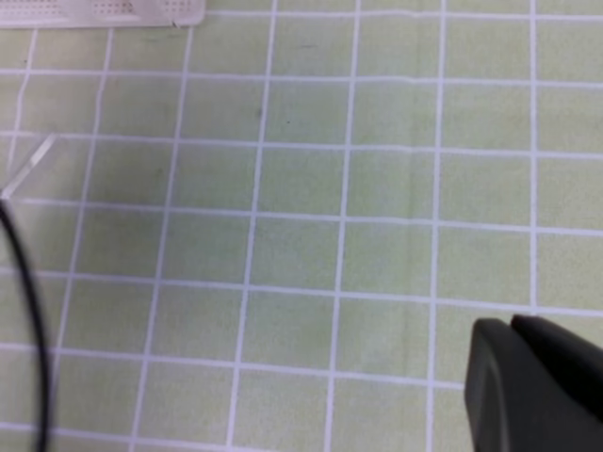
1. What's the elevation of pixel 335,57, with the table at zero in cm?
Approximately 0.0 centimeters
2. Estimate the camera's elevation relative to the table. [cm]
Approximately 28.8 centimeters
